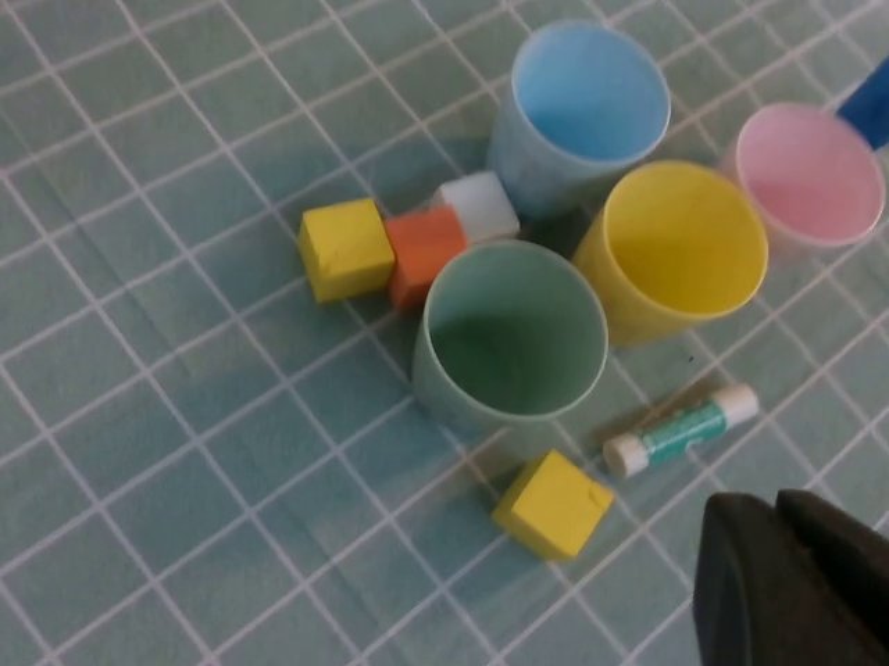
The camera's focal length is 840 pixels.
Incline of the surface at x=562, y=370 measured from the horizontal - 87°
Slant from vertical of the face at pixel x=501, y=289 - 4°
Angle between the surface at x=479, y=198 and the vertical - 87°
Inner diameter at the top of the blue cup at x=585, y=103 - 68 millimetres
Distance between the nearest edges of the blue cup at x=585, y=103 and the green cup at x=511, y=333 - 50 millimetres
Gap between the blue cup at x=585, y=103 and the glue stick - 108 millimetres
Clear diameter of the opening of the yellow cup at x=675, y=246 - 67 millimetres
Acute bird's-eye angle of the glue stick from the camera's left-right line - 26°
